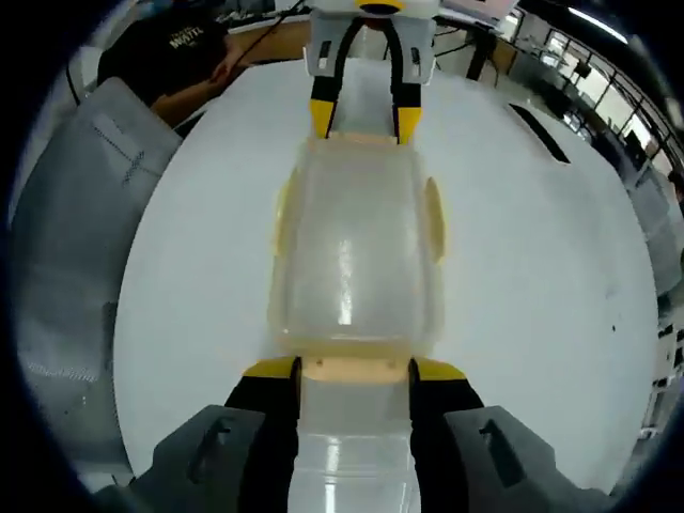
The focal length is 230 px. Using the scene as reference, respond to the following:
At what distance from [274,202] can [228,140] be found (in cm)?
12.1

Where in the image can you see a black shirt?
(175, 53)

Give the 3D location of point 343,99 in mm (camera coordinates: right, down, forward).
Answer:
(-8, -200, 231)

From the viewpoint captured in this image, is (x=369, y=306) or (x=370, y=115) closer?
(x=369, y=306)

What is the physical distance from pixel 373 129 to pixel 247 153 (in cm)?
13.1

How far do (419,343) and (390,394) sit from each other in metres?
0.04

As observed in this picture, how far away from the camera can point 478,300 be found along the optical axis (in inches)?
5.76

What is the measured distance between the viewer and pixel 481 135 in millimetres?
221

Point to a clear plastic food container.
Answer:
(355, 261)

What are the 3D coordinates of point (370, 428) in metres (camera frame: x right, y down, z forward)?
(0.013, 0.107, 0.115)

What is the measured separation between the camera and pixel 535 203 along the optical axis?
0.19 metres

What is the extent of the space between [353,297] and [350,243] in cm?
3.6

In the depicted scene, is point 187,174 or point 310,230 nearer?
point 310,230

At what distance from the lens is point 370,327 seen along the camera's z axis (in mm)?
131

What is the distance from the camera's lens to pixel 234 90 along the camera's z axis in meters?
0.26

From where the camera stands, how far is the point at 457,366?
13.0 centimetres

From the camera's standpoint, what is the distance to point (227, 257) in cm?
15.1

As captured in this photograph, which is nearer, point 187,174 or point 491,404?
point 491,404

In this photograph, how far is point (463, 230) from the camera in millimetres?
166

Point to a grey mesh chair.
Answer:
(75, 235)
